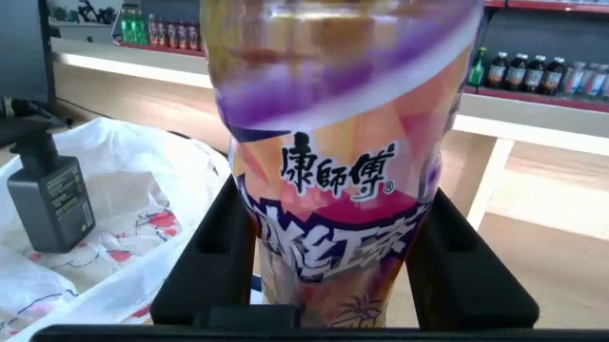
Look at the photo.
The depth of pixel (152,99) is 0.68m.
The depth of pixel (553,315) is 0.35m.
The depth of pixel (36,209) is 0.33m.
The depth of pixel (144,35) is 2.03m.
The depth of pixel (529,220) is 0.50m.
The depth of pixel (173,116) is 0.68m.
